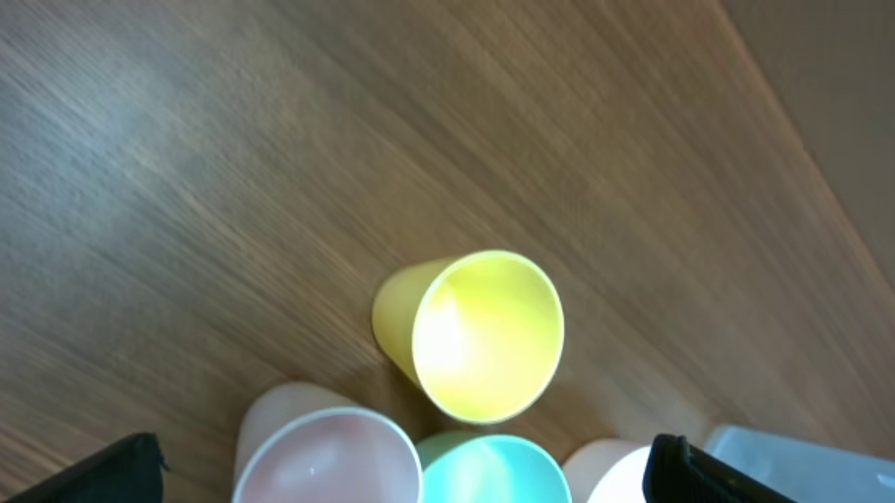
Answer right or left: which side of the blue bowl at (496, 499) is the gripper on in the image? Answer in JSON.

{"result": "left"}

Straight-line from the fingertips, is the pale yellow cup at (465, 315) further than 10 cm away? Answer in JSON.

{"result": true}

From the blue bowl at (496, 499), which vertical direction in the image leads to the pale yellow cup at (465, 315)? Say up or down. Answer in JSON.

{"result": "up"}

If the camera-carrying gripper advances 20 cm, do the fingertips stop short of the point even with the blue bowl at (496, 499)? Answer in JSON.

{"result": false}

